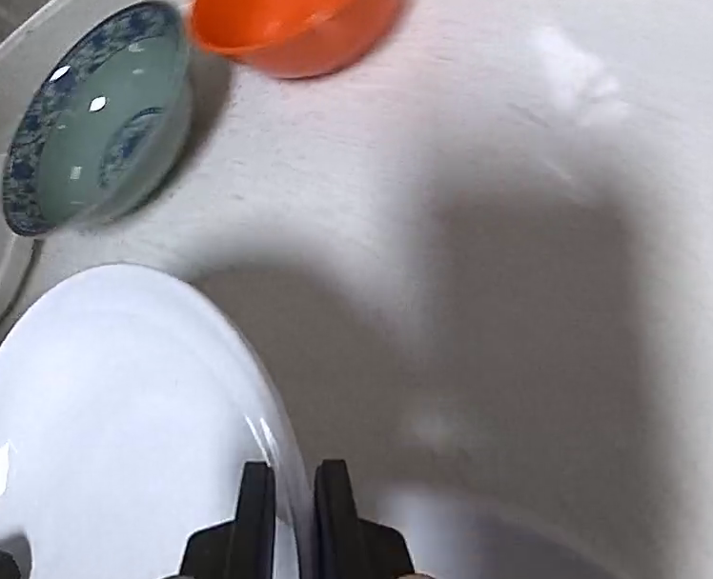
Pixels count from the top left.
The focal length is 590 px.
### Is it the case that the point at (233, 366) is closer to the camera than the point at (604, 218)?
yes

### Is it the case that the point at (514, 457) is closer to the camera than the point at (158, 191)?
yes

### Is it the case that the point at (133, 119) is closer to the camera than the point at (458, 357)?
no

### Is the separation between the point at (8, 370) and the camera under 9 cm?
no

